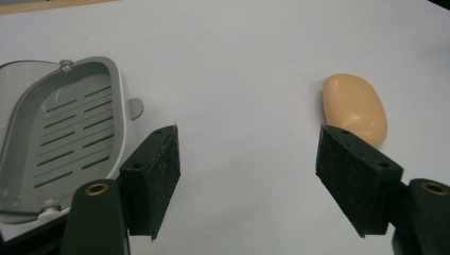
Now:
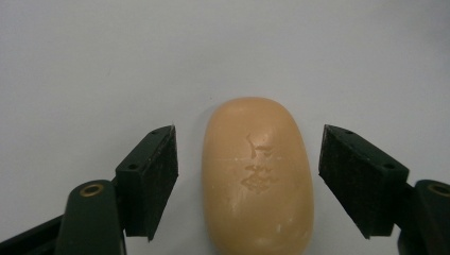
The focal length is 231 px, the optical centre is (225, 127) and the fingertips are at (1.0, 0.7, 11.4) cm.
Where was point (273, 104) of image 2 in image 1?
[357, 80]
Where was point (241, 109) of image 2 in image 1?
[337, 81]
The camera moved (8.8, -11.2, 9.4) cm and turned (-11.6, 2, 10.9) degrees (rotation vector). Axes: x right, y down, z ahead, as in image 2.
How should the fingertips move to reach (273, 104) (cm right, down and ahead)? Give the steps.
Same point in image 1: (357, 80)
Lens distortion: small
Without the rotation = (357, 80) rotated by (11.6, -2, -10.9) degrees = (340, 5)
Shift in y = 5 - 104 = -99 px
Pixels from centre = 5 - 127 = -122 px
Depth = (focal length * move down - pixels from centre * move ahead) / shift = (231 * (-11.2) - (-122) * 9.4) / (-99) = (-2587.2 - (-1146.8)) / (-99) = -1440.4 / (-99) = 14.5 cm
Right of the camera = (x - centre x) * depth / focal length = (273 - 225) * 14.5 / 231 = 3.0 cm
Down from the camera = (y - centre y) * depth / focal length = (104 - 127) * 14.5 / 231 = -1.4 cm
Offset = (right, down, depth) - fingertips = (3.0, -1.4, 14.5) - (1.0, 0.7, 11.4) = (2.0, -2.1, 3.1) cm
Would the fingertips close on that exact spot? no
